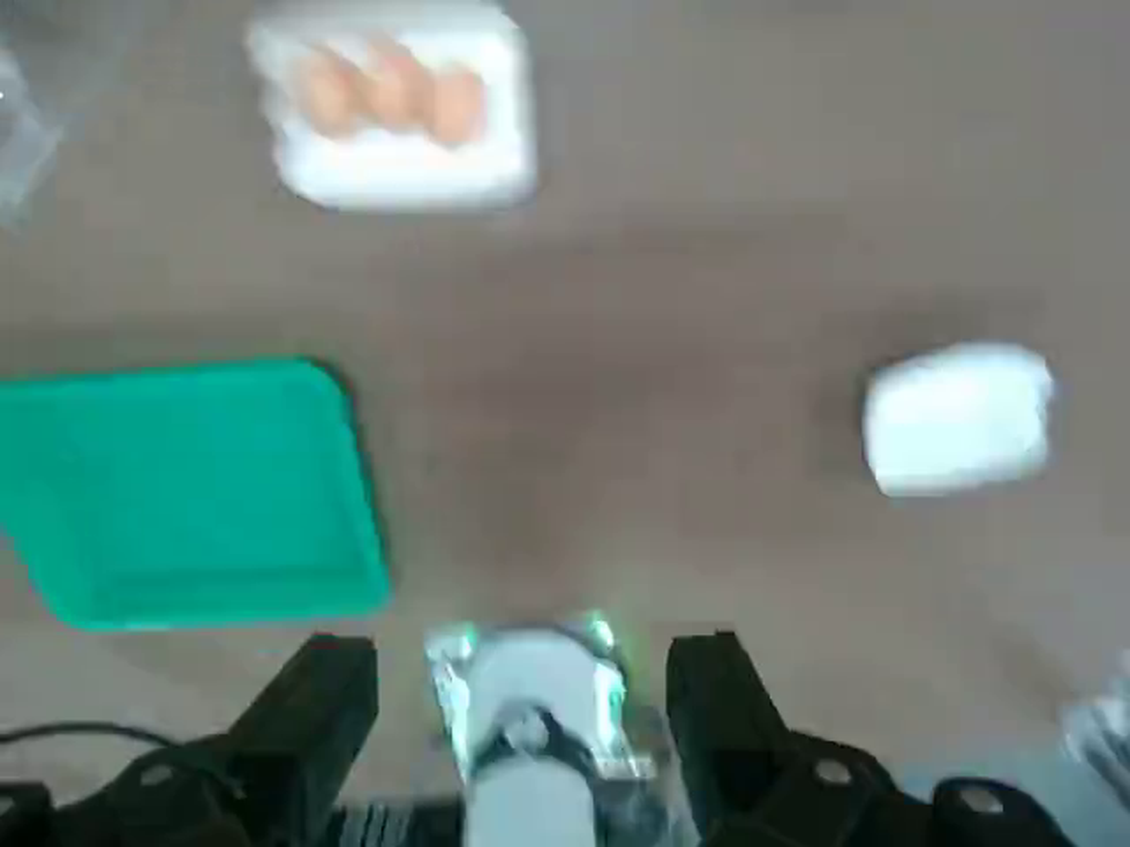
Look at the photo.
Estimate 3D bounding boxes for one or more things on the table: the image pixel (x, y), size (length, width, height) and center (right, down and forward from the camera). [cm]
white block: [970, 415], [16.1, 12.0, 4.2], [33.6, -0.4, 58.5] cm

